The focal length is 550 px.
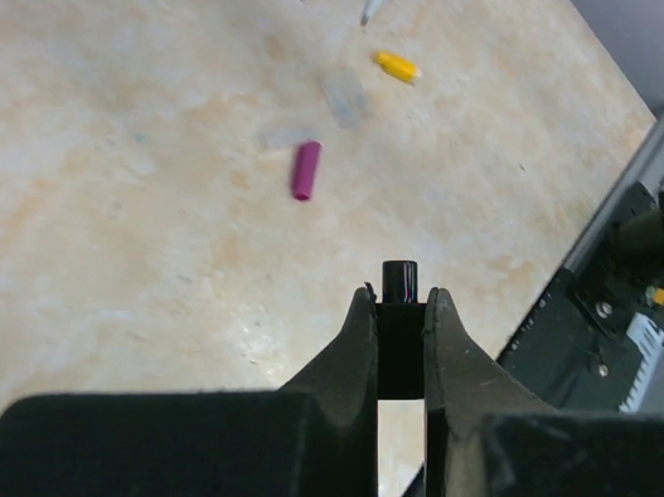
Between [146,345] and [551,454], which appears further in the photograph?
[146,345]

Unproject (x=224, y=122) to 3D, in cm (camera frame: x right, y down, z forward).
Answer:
(-6.6, -8.0, 35.5)

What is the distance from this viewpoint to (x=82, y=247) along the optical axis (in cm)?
29.5

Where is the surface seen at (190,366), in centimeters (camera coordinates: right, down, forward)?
(-7.2, 6.2, 29.9)

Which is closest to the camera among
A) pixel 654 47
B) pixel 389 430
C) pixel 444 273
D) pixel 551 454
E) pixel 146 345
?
pixel 551 454

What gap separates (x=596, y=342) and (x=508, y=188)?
0.152 metres

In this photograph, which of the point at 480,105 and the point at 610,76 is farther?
the point at 610,76

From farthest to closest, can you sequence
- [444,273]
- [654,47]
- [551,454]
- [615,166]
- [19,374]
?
[654,47]
[615,166]
[444,273]
[19,374]
[551,454]

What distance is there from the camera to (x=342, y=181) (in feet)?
1.250

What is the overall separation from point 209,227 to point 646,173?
498 millimetres

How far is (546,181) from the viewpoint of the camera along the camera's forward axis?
19.14 inches

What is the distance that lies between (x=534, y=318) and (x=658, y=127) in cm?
38.0

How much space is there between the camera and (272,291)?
332 mm

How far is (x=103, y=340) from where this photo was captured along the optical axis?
286 mm

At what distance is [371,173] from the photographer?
1.298ft

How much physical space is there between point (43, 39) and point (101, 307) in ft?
0.510

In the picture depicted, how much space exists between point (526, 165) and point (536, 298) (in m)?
0.129

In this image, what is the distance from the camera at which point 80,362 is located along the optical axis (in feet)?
0.911

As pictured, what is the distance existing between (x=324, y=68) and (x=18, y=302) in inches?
9.84

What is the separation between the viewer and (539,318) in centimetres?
42.2

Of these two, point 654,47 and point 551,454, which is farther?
point 654,47

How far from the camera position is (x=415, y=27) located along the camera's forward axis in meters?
0.472

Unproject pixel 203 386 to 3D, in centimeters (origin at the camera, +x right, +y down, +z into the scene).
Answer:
(-6.6, 7.2, 29.8)
